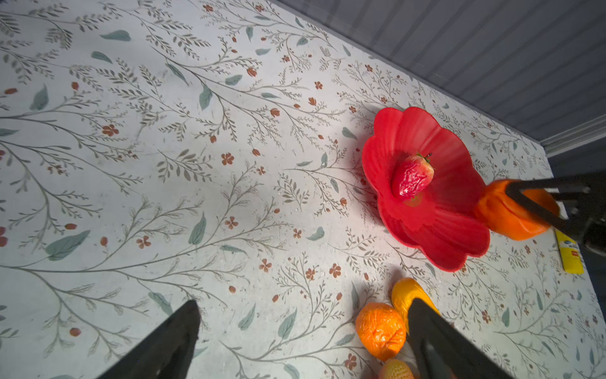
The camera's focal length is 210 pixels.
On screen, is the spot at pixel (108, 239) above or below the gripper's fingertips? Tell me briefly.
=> The spot at pixel (108, 239) appears above the gripper's fingertips in the shot.
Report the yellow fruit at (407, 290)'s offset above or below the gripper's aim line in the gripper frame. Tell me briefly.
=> It's 5.6 in down.
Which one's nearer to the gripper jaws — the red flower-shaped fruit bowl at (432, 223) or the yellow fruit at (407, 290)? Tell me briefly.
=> My pick is the yellow fruit.
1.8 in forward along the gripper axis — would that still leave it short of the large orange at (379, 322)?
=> Yes.
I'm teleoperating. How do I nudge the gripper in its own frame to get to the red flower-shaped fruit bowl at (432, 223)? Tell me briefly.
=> Move 8.9 in right, 4.9 in down and 9.4 in forward.
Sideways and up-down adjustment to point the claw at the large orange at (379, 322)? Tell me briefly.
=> 3.5 in right and 5.7 in down.
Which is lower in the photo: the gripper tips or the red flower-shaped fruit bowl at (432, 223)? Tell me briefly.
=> The gripper tips are lower in the photo.
